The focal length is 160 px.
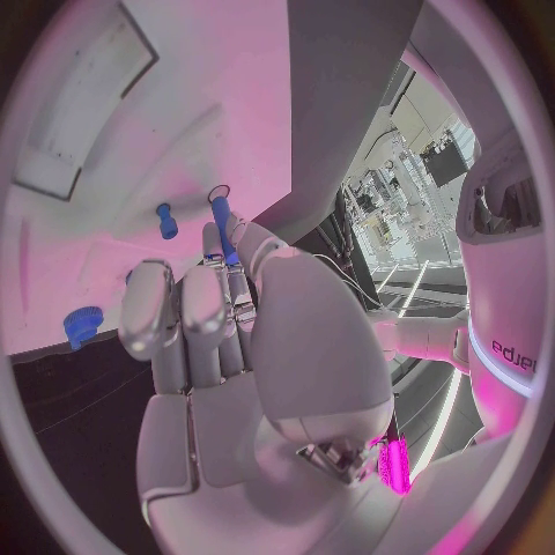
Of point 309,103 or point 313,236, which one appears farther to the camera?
point 313,236

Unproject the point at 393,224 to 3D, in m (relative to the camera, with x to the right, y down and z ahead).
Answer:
(2.672, -0.919, 2.756)

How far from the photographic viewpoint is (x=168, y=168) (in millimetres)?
75

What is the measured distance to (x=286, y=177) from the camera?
17.7 centimetres

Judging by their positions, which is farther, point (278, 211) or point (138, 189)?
point (278, 211)

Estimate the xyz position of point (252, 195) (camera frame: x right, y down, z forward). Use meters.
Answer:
(-0.022, -0.074, 0.168)

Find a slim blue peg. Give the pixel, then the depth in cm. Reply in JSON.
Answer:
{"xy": [221, 226], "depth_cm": 12.4}

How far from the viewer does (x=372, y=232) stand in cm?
305.2

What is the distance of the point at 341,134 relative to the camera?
15.5 cm

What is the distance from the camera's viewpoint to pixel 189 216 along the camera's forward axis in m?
0.127

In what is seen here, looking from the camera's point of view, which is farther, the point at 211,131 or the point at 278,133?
the point at 278,133

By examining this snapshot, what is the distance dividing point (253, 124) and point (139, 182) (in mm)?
82

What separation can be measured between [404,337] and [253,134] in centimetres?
46.7

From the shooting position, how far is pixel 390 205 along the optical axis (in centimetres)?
252.6

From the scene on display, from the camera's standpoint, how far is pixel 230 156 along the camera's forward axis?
103 mm

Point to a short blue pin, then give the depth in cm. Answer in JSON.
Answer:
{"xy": [165, 219], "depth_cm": 9.3}

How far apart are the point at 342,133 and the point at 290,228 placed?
0.849ft

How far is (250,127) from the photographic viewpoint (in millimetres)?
91

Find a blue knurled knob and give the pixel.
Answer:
(82, 326)

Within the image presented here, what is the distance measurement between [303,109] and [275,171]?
6.3 centimetres
